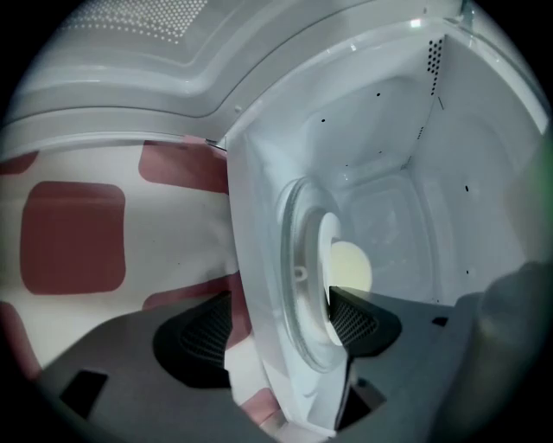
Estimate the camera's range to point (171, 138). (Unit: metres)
0.076 m.

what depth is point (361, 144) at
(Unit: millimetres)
156 mm.

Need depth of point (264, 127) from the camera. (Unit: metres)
0.095 m.

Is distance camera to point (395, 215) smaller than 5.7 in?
No.

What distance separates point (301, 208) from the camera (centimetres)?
12.2 cm.

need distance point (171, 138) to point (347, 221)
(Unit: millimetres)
321 mm.

